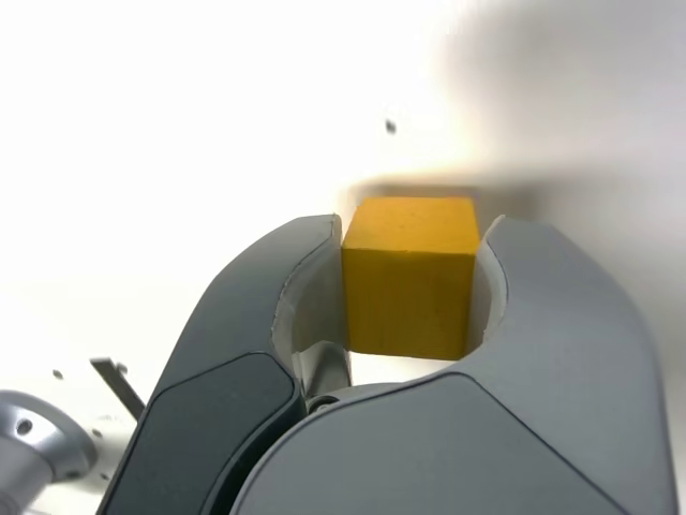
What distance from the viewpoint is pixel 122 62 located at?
6.75 inches

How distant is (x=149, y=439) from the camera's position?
2.51 inches

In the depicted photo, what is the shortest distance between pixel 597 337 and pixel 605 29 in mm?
116

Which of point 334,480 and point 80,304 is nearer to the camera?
point 334,480

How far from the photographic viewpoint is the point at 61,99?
0.187 m

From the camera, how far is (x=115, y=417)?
1.056ft

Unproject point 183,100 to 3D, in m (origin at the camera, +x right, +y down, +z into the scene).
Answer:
(-0.065, -0.066, 0.175)

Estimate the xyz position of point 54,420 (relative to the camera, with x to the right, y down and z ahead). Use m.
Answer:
(-0.226, 0.128, 0.327)

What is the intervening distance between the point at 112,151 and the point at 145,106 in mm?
32

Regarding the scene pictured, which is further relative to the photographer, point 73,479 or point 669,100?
point 73,479

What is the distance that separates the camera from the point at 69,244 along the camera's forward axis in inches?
9.19

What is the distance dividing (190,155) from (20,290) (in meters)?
0.170

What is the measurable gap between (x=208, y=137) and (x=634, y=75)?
161 millimetres

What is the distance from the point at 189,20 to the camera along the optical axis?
15.8cm

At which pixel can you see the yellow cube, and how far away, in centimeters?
(409, 274), 11.4 centimeters

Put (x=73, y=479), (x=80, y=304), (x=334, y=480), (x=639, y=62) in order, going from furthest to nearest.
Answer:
(x=73, y=479)
(x=80, y=304)
(x=639, y=62)
(x=334, y=480)

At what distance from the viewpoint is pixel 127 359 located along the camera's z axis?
0.917 feet

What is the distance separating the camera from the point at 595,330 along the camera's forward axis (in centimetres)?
6.8
